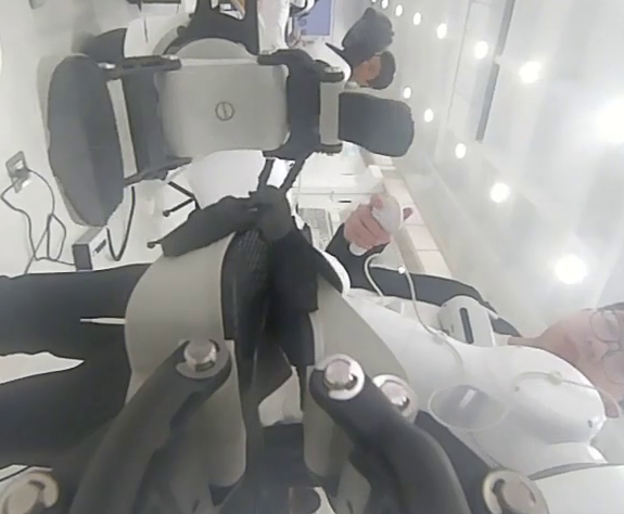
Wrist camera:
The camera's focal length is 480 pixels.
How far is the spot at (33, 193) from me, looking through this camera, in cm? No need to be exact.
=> The camera is 185 centimeters from the spot at (33, 193).
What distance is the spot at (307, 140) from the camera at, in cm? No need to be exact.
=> It's about 21 centimeters away.
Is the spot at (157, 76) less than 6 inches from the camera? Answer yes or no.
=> No
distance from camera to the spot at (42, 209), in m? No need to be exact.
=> It's about 1.93 meters away.
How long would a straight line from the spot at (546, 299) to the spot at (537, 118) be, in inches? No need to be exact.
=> Straight line: 74 inches.
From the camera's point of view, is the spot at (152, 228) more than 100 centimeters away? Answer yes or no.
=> Yes
